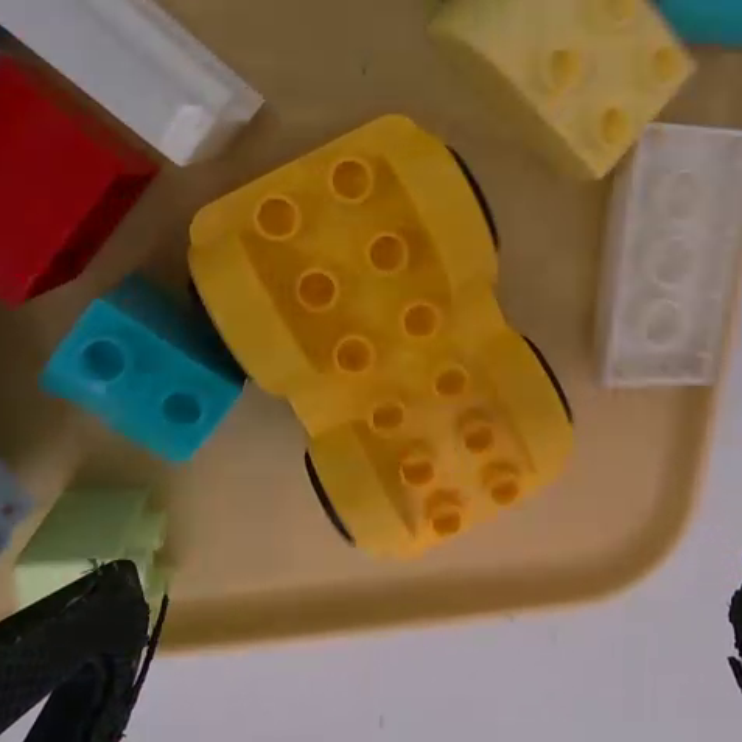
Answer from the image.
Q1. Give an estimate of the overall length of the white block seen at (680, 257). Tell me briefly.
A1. around 6.5cm

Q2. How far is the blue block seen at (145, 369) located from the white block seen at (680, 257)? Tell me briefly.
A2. Straight line: 12.7cm.

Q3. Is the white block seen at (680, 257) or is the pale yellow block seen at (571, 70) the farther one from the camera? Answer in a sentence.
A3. It would be the white block.

